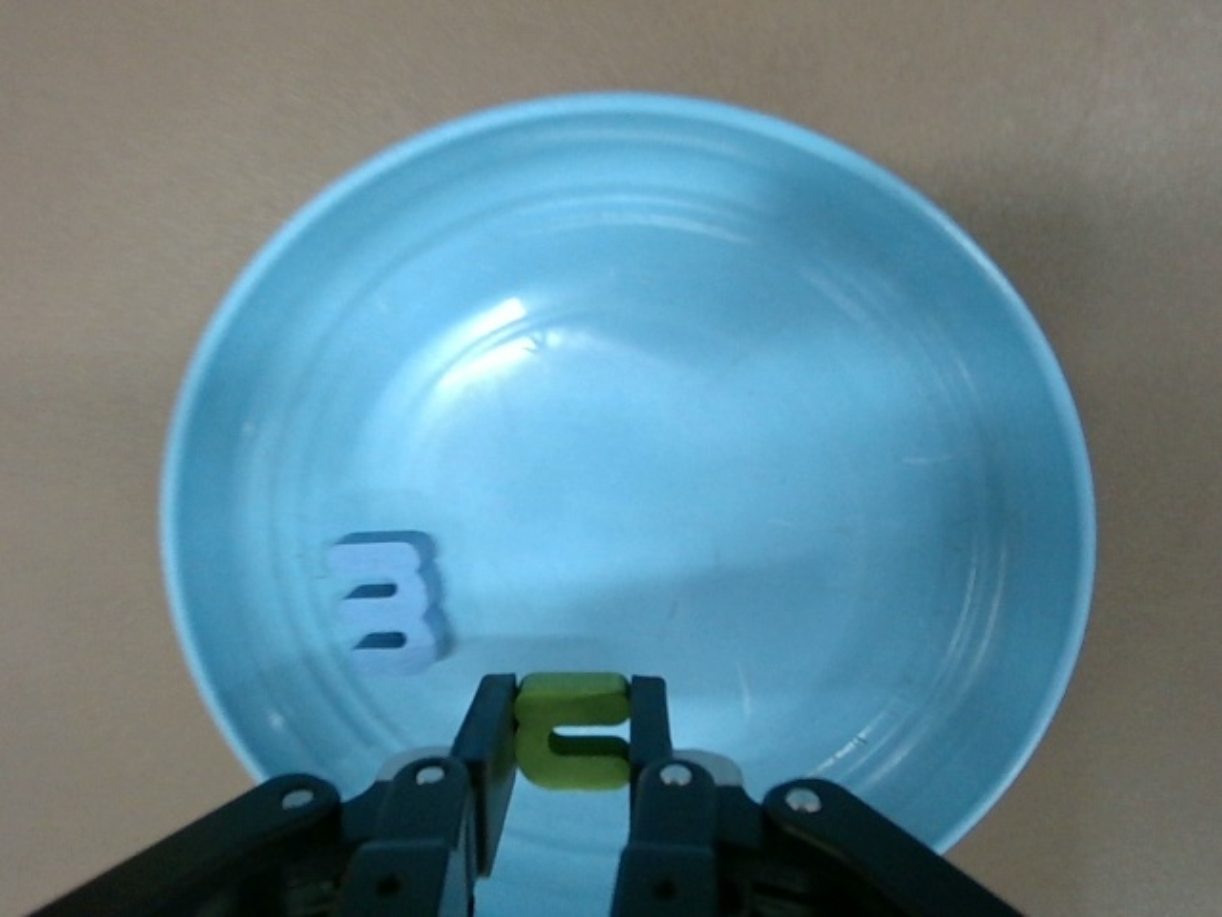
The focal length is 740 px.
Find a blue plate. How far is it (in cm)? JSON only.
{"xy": [617, 383], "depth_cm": 16.9}
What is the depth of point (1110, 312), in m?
0.162
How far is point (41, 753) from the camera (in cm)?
21.1
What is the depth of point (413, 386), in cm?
17.1
